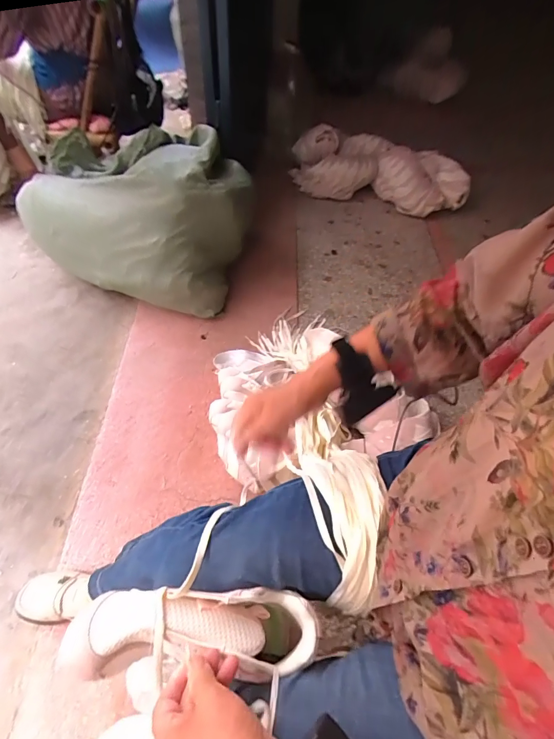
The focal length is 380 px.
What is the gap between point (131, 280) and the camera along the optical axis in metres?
1.049

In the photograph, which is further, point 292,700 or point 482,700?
point 292,700

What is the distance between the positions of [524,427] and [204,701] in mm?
297

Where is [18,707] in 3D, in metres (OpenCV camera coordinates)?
(-0.451, 0.588, 0.656)

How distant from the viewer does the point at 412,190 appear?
5.147 feet

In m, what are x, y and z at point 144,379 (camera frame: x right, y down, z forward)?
(-0.371, 0.028, 1.050)

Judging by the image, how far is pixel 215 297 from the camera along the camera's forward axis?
3.732 ft

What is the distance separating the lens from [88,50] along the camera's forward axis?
1122 millimetres

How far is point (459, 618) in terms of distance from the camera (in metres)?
0.267

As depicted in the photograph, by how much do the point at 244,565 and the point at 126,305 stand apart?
3.331 feet

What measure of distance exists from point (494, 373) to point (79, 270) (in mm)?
1193

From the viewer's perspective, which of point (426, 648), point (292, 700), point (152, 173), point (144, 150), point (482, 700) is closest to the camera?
point (482, 700)

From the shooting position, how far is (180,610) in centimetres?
36.8

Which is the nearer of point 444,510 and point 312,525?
point 444,510

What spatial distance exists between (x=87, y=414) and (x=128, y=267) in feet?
1.323

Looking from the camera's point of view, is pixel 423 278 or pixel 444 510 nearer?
pixel 444 510

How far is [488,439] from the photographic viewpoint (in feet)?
0.832

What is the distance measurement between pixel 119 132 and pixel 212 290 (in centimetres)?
76.5

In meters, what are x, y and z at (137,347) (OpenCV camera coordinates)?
(-0.414, -0.066, 1.117)

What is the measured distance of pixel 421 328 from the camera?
1.224 feet

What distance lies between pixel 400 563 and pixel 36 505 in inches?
33.38

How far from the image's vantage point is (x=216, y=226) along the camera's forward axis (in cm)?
109.8

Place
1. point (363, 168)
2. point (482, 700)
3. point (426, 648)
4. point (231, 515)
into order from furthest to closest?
point (363, 168) → point (231, 515) → point (426, 648) → point (482, 700)
